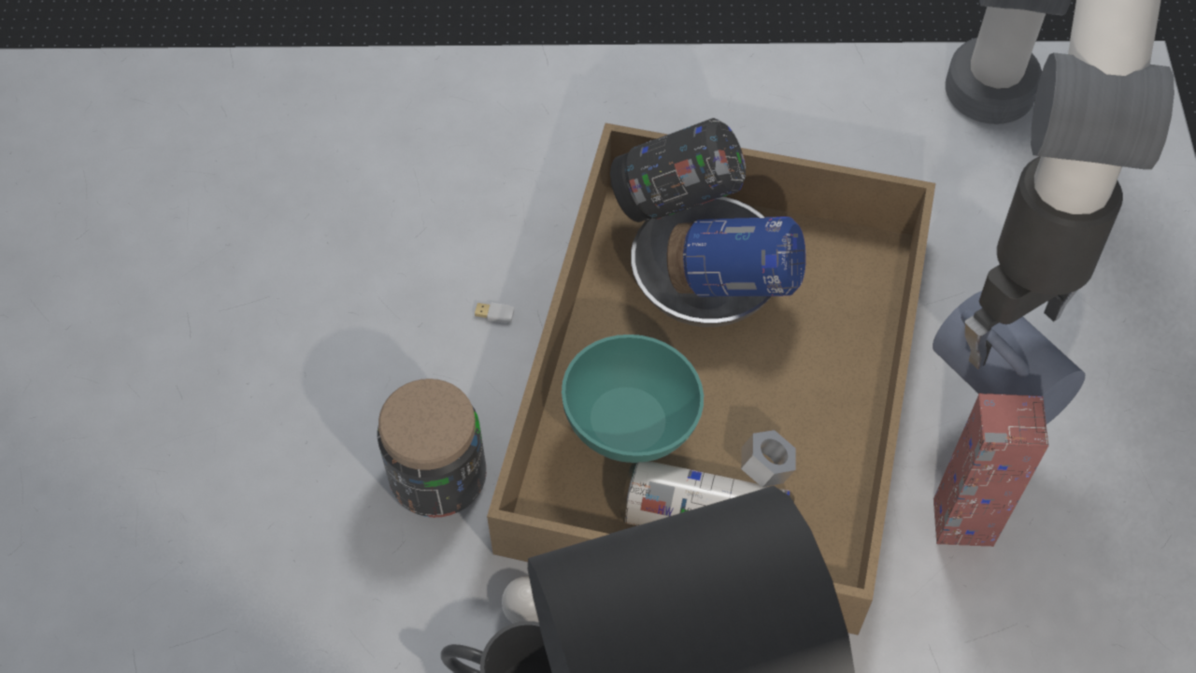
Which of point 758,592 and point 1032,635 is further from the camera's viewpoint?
point 1032,635

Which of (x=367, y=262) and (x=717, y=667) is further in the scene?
(x=367, y=262)

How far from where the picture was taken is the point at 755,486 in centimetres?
120.9

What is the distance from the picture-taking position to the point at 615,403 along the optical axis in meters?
1.26

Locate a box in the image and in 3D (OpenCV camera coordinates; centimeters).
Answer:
(989, 468), at (28.9, 9.8, 111.5)

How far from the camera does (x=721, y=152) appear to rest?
1.27m

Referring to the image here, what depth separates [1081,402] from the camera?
1.30 m

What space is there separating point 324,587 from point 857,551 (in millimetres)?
433

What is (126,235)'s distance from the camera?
4.594 ft

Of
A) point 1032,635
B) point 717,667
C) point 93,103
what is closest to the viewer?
point 717,667

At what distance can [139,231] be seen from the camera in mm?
1402

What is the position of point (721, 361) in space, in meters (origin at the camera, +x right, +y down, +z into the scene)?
(0.108, 0.022, 1.324)

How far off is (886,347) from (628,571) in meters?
0.79

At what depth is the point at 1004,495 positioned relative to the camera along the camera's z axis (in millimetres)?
1153

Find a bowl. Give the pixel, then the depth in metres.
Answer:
(632,397), 1.268 metres

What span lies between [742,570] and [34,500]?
2.829ft

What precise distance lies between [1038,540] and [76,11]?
2128mm

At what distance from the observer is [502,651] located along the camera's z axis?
3.735ft

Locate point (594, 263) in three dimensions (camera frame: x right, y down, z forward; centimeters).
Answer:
(-0.3, -6.7, 137.8)
